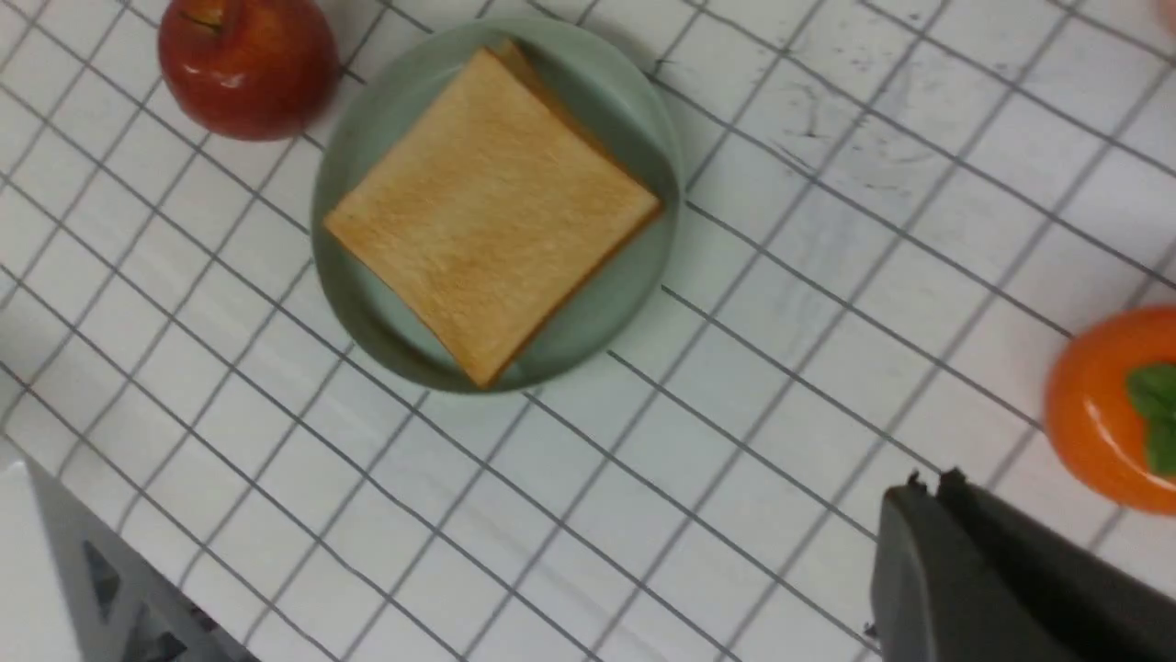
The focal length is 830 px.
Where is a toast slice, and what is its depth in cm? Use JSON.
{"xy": [496, 208], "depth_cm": 38.4}
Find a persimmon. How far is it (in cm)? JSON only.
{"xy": [1113, 380], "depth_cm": 30.4}
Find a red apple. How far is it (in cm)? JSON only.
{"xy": [246, 49], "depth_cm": 38.3}
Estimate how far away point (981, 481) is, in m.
0.36
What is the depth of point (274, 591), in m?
0.42
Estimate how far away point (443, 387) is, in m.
0.40
